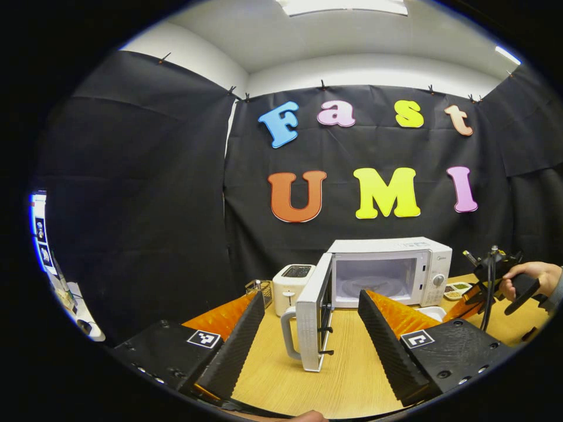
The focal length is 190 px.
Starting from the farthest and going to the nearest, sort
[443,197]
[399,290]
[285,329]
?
[443,197], [399,290], [285,329]

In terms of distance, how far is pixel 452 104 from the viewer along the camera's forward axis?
0.669m

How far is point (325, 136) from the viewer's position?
3.187ft

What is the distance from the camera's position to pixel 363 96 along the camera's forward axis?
90.5 centimetres

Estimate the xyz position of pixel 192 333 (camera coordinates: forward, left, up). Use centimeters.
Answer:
(7.0, 5.1, -7.1)

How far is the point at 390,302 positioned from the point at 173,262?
950 millimetres

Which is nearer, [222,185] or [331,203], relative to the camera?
[331,203]

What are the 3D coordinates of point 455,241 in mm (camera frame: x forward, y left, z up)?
(659, -909, -188)

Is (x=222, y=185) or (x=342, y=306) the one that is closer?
(x=342, y=306)

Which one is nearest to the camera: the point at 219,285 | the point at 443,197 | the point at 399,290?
the point at 399,290

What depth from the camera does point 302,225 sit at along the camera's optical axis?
0.959 metres

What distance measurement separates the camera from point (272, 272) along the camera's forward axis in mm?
994

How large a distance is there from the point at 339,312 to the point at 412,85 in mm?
1625

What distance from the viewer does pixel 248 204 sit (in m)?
1.053

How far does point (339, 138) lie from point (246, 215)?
720 mm

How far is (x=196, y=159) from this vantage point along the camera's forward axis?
3.120 feet

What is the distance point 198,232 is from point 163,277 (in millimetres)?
333

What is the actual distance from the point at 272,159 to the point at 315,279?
2.905 feet

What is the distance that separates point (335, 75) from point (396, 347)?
61.51 inches

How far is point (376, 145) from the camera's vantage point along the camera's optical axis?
2.889ft

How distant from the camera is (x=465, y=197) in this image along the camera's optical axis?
2.095ft

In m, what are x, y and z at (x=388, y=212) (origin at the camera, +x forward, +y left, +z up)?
(0.828, -0.532, -0.007)

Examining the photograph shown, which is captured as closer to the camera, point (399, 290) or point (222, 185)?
point (399, 290)
